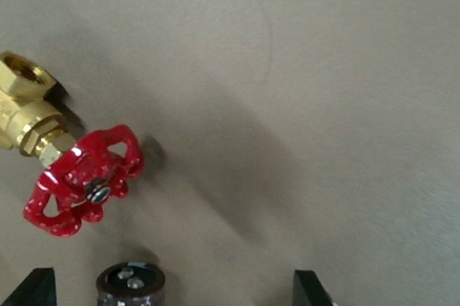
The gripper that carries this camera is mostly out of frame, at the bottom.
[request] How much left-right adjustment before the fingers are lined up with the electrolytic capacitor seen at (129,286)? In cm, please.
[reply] 2.0 cm left.
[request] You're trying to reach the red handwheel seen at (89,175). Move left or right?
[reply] Left.
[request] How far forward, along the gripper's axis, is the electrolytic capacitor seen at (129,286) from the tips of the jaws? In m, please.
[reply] Approx. 0.011 m.
